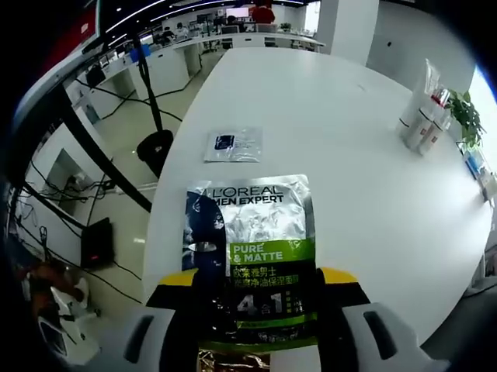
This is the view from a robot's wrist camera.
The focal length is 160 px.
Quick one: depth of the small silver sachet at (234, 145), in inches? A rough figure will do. The depth is 7 inches.
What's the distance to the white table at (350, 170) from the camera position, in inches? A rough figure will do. It's roughly 7 inches from the lens.
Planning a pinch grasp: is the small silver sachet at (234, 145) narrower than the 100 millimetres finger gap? Yes
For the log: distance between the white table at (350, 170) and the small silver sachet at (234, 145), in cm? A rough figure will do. Best guess: 14 centimetres.
